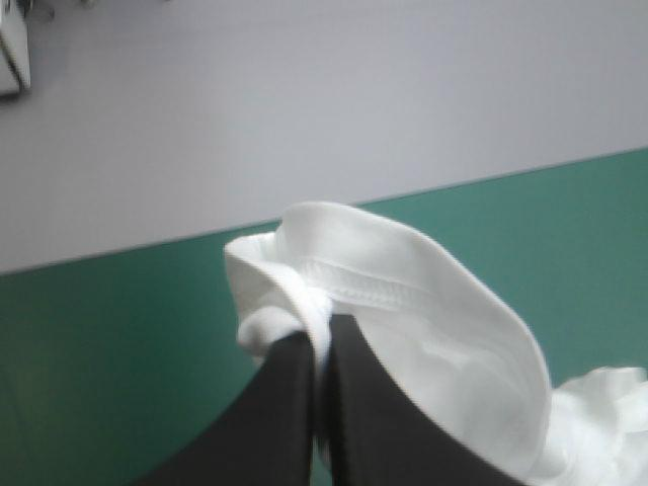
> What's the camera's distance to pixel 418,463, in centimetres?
approx. 6 centimetres
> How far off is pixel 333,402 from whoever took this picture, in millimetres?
approx. 95 millimetres
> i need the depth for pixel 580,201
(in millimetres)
approx. 652 millimetres
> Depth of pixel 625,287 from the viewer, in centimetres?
approx. 58 centimetres
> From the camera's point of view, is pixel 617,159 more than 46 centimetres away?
yes
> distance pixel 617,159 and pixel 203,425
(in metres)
approx. 0.63 metres
